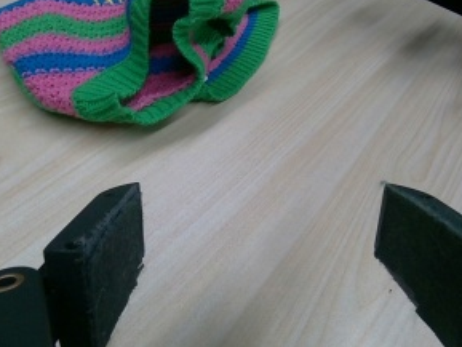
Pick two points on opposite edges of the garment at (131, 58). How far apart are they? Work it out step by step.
True size ~ 16.0 cm
Endpoints: (3, 58), (264, 58)
Size in pixels = 264 - 3 = 261 px
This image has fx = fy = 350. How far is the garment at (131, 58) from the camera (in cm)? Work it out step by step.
Distance = focal length * true size / size in pixels = 350 * 16.0 / 261 = 21.5 cm
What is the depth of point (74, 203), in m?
0.15
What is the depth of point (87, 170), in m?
0.17
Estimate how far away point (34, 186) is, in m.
0.16
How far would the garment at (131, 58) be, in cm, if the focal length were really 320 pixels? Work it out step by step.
Distance = focal length * true size / size in pixels = 320 * 16.0 / 261 = 19.6 cm
